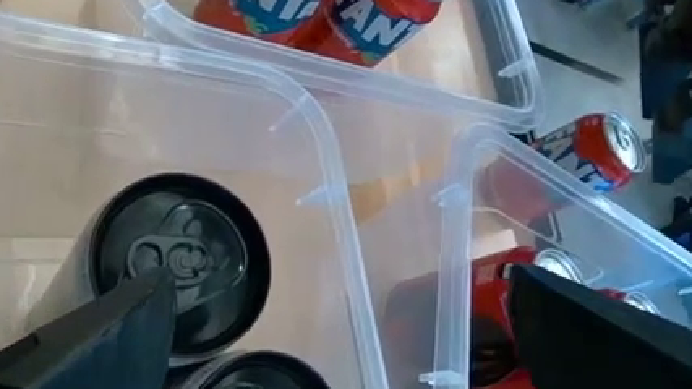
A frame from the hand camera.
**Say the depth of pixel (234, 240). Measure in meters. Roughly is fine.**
0.16 m

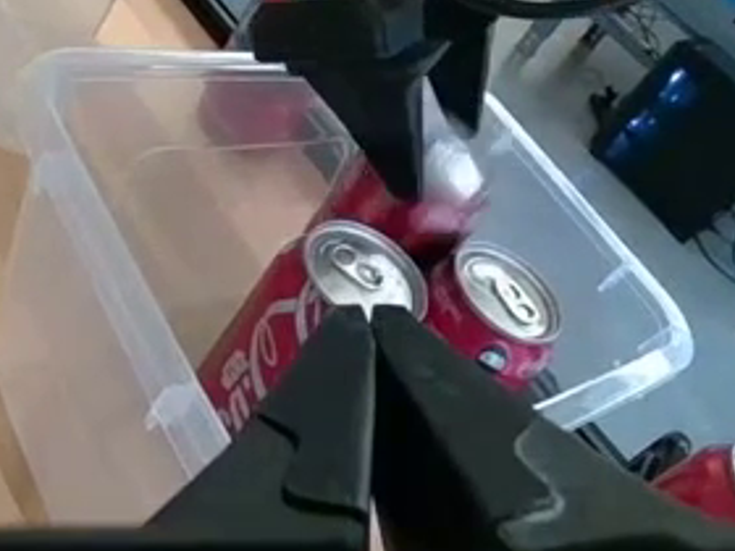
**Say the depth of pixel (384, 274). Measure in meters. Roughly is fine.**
0.35 m

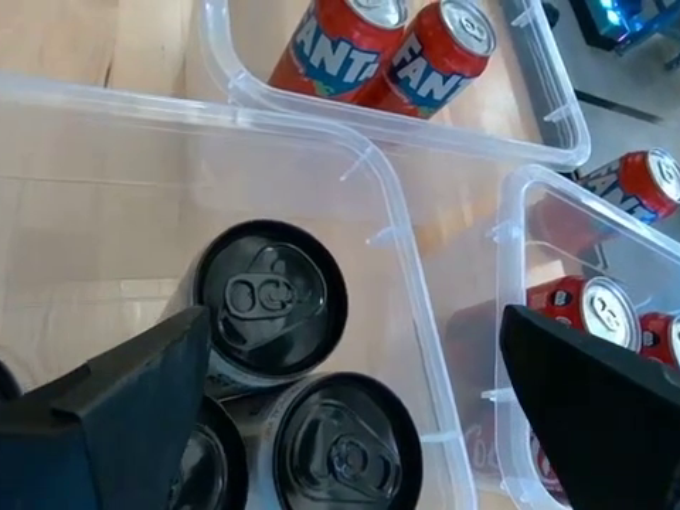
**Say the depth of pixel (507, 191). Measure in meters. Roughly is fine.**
0.26 m

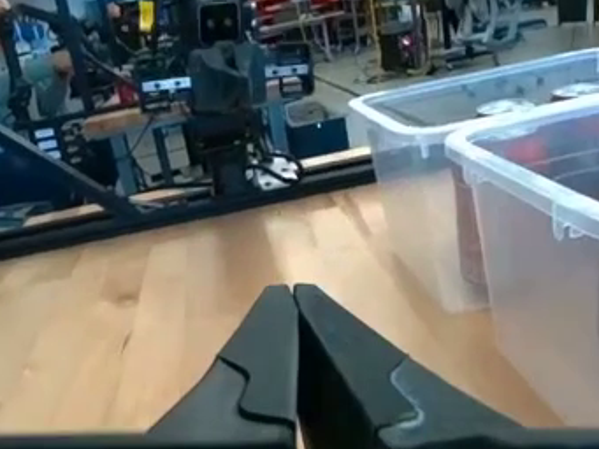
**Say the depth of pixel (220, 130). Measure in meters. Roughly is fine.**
0.73 m

